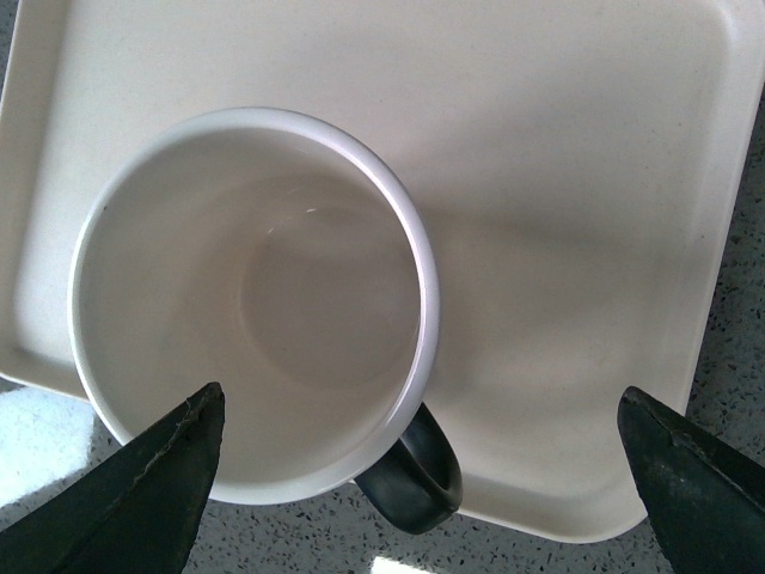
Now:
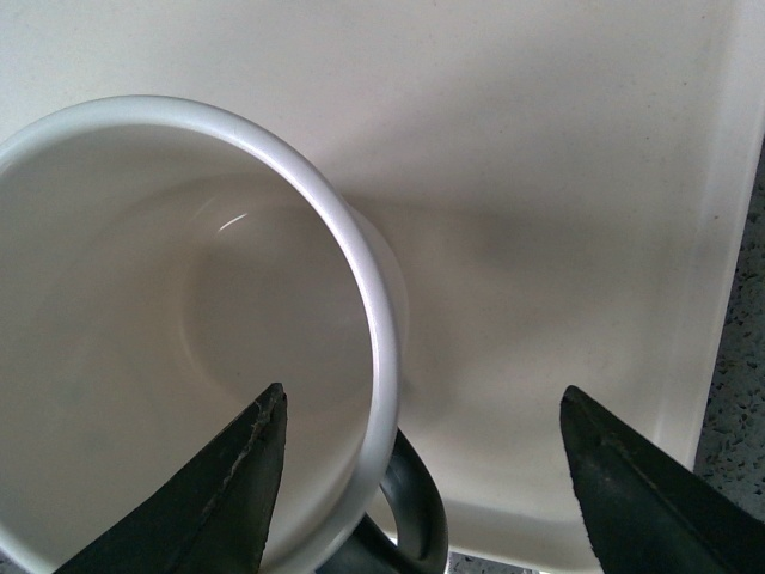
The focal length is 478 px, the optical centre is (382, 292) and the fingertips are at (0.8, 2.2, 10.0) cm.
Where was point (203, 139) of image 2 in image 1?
[301, 141]
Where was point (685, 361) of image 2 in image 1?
[672, 360]
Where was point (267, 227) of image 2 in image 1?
[319, 223]
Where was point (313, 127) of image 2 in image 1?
[365, 142]
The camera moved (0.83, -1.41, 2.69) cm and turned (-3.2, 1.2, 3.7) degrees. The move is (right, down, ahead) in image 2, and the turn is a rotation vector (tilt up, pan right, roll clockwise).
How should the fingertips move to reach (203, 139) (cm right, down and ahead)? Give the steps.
Same point in image 1: (301, 141)
Lens distortion: small
Without the rotation = (301, 141) rotated by (3.2, -1.2, -3.7) degrees = (278, 116)
Parallax in x = 278 - 203 = 75 px
Pixels from centre = 278 - 382 = -104 px
Depth = (focal length * move right - pixels from centre * move ahead) / parallax = (478 * 0.83 - (-104) * 2.69) / 75 = (396.74 - (-279.76)) / 75 = 676.5 / 75 = 9.0 cm
Right of the camera = (x - centre x) * depth / focal length = (203 - 382) * 9.0 / 478 = -3.4 cm
Down from the camera = (y - centre y) * depth / focal length = (139 - 292) * 9.0 / 478 = -2.9 cm
Offset = (right, down, depth) - fingertips = (-3.4, -2.9, 9.0) - (0.8, 2.2, 10.0) = (-4.2, -5.1, -1.0) cm
Between the fingers? no
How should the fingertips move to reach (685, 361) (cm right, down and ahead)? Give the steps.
Same point in image 1: (672, 360)
Lens distortion: small
Without the rotation = (672, 360) rotated by (3.2, -1.2, -3.7) degrees = (660, 314)
Parallax in y = 314 - 361 = -47 px
Pixels from centre = 314 - 292 = 22 px
Depth = (focal length * move down - pixels from centre * move ahead) / parallax = (478 * (-1.41) - 22 * 2.69) / (-47) = (-673.98 - 59.18) / (-47) = -733.16 / (-47) = 15.6 cm
Right of the camera = (x - centre x) * depth / focal length = (685 - 382) * 15.6 / 478 = 9.9 cm
Down from the camera = (y - centre y) * depth / focal length = (361 - 292) * 15.6 / 478 = 2.3 cm
Offset = (right, down, depth) - fingertips = (9.9, 2.3, 15.6) - (0.8, 2.2, 10.0) = (9.1, 0.1, 5.6) cm
Between the fingers? no
